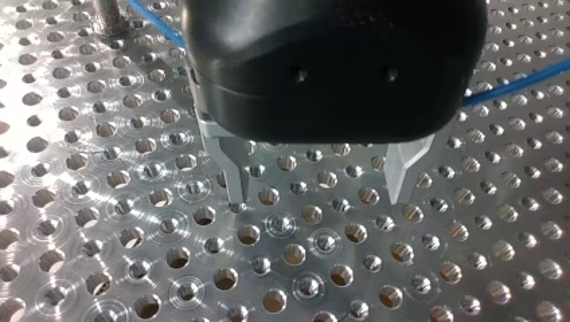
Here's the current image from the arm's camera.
### For this image, determine the depth of the spot at pixel <320, 209>. Measure in metres. Answer in JSON.
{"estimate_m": 0.176}

### Estimate depth: the upright post @ <110, 16>. Measure in metres. Answer in JSON.
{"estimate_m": 0.213}

### Can you tell how far the spot at pixel <114, 118> is from the camera (metres)? Answer in JSON.
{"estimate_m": 0.191}

### Compute the depth of the spot at pixel <375, 171> in camera coordinates. Measure in metres. Answer in JSON.
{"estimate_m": 0.191}

